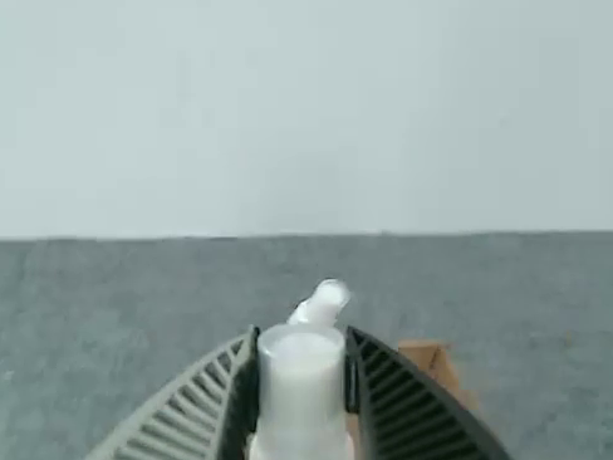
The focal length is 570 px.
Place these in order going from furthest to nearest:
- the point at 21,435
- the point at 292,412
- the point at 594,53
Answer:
the point at 594,53 → the point at 21,435 → the point at 292,412

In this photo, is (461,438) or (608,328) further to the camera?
(608,328)

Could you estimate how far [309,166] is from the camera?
596 mm

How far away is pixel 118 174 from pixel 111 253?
87 millimetres

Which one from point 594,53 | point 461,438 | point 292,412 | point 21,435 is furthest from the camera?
point 594,53

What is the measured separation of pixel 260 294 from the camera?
20.38 inches

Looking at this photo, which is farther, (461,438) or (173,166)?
(173,166)

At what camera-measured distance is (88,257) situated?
52.5 centimetres

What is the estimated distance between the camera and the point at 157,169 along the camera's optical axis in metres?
0.578

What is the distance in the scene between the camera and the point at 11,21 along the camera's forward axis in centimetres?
46.4

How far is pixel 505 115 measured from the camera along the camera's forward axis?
1.919 feet

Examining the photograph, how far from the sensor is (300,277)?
54.1 cm

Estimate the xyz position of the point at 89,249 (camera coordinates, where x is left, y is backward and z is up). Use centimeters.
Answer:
(19.9, -53.4, -1.8)

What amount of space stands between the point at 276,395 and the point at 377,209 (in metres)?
0.527

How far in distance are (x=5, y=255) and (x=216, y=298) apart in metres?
0.191

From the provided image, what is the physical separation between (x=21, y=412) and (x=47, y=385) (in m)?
0.025

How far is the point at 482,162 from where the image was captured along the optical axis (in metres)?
0.619

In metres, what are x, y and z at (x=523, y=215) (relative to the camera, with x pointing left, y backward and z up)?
(-0.259, -0.667, 0.017)

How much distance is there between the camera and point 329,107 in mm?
559

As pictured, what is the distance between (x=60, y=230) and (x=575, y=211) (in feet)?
1.909

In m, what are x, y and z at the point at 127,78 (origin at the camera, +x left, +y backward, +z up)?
(0.156, -0.511, 0.132)

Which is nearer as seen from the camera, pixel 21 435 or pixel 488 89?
pixel 21 435

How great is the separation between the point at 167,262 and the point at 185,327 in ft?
0.277
